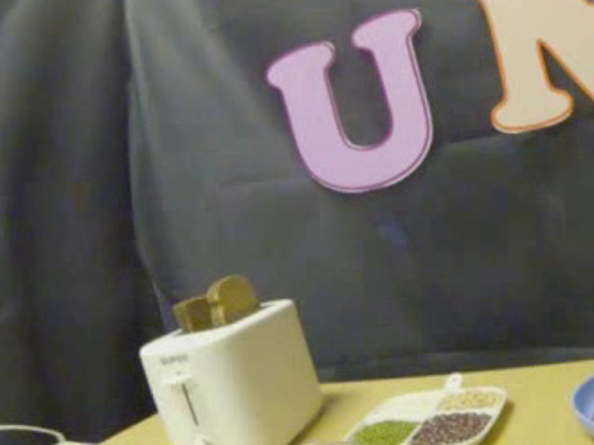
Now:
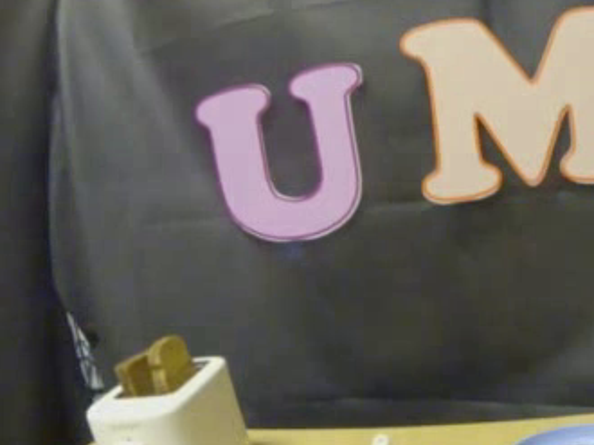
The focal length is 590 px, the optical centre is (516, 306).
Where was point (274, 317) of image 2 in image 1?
[356, 272]
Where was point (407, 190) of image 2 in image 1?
[478, 124]
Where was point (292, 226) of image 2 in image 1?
[367, 174]
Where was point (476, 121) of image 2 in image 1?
[540, 48]
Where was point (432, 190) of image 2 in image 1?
[503, 120]
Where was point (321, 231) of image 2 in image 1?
[396, 177]
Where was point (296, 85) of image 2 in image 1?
[357, 36]
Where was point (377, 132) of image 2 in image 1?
[442, 71]
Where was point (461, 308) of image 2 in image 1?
[546, 244]
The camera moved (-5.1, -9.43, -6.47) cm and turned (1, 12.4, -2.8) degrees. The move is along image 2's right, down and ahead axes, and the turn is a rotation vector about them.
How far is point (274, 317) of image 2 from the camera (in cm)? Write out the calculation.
Match in image 1: (356, 272)
Lens distortion: too large to triangulate
Depth by eye ≈ 91.7 cm
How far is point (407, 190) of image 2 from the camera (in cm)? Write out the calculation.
Match in image 1: (478, 124)
Lens distortion: too large to triangulate
Depth by eye ≈ 86.2 cm
